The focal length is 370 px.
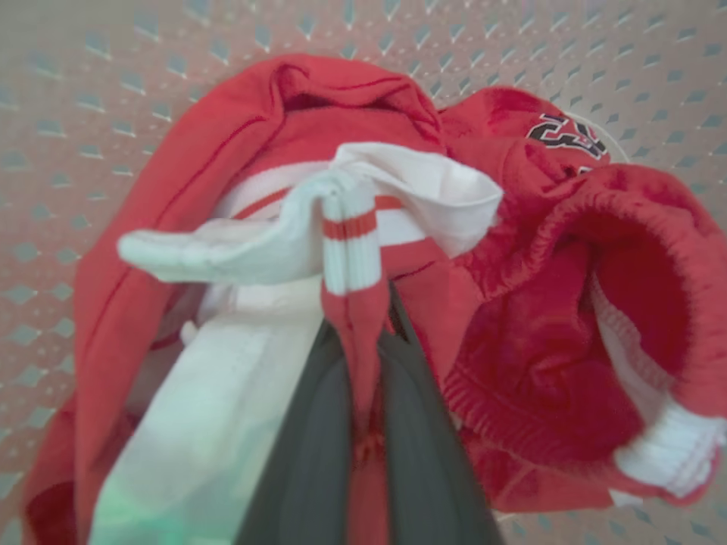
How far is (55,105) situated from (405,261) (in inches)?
3.89

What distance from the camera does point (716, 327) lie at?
9.7 cm

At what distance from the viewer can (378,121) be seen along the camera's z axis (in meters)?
0.126

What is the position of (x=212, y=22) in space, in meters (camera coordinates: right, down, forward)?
(-0.038, -0.063, 0.091)

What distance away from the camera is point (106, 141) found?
110 millimetres

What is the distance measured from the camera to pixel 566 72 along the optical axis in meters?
0.147

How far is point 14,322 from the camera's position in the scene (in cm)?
10.8

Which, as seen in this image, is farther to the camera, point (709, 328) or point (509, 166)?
point (509, 166)

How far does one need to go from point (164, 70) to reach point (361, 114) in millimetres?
59

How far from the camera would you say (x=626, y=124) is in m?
0.157

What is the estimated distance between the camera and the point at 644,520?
14.4cm

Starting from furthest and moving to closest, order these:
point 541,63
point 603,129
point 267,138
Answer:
point 603,129 → point 541,63 → point 267,138

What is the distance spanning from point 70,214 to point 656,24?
0.688 ft

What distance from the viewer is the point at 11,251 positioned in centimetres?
10.5

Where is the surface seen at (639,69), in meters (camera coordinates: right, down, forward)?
(0.110, -0.081, 0.137)

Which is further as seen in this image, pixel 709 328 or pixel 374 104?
pixel 374 104

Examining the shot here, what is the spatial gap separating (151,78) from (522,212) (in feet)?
0.396

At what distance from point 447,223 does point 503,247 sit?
1.54 inches

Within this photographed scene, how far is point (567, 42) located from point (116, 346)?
0.588 feet

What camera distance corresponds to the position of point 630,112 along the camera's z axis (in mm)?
153

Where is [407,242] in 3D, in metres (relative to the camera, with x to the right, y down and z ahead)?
(0.012, -0.008, 0.100)

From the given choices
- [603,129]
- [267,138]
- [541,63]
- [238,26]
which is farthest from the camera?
[603,129]

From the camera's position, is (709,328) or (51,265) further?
(51,265)
